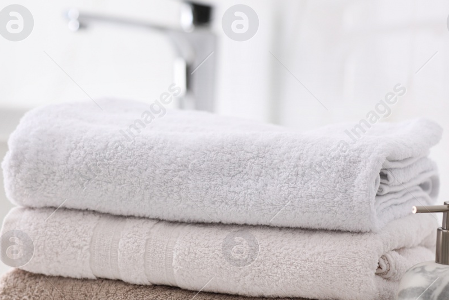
The object referred to as the folded towel at x=219, y=168 is roughly 33 centimeters long.
